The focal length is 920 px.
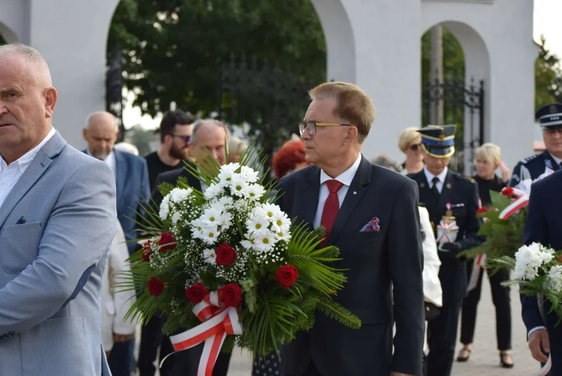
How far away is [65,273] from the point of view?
305cm

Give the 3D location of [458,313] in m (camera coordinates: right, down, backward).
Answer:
(1.49, 1.05, -7.68)

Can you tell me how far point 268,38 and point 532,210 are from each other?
23.6 meters

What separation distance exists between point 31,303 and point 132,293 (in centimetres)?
426

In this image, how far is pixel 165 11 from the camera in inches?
1113

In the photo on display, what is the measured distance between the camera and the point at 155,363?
9.08 meters

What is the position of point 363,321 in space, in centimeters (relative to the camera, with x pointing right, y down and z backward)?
(37, 60, -415)

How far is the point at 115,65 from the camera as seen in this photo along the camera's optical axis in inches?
526

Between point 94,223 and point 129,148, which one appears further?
point 129,148

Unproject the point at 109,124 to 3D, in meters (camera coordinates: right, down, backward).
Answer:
(-1.44, -0.53, -7.66)

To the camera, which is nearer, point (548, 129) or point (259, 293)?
point (259, 293)

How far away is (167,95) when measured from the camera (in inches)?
1111

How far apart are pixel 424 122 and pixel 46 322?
2024 cm

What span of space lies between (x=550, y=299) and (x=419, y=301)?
92 cm

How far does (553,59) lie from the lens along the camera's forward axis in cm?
4534

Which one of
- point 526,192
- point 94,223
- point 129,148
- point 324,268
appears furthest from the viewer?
point 129,148

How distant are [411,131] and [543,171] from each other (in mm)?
1207

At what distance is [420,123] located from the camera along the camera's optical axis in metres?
15.9

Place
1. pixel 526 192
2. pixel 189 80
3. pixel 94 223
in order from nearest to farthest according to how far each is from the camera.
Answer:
pixel 94 223, pixel 526 192, pixel 189 80

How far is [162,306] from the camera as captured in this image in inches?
161

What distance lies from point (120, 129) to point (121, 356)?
6.70 meters

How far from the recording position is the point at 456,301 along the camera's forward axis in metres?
7.62

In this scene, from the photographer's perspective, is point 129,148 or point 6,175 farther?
point 129,148
